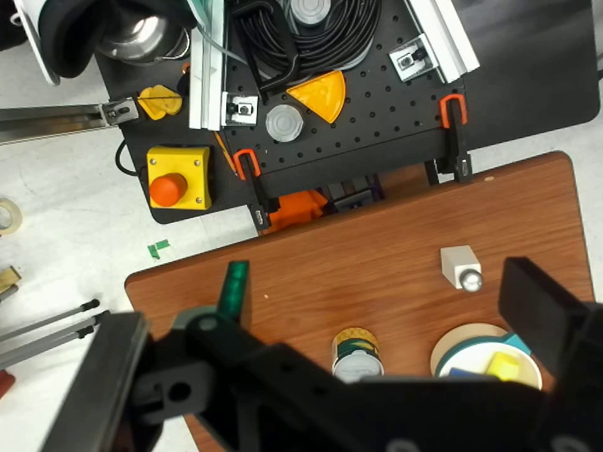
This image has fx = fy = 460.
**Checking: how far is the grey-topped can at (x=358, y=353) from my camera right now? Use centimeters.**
About 57.8 cm.

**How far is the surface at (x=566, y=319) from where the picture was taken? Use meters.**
About 0.126 m.

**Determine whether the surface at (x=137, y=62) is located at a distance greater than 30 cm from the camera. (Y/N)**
Y.

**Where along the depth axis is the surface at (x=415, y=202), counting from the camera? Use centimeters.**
About 57.5 cm.

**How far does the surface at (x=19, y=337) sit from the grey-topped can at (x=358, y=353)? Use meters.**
About 1.370 m.

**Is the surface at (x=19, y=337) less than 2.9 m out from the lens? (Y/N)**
Y.

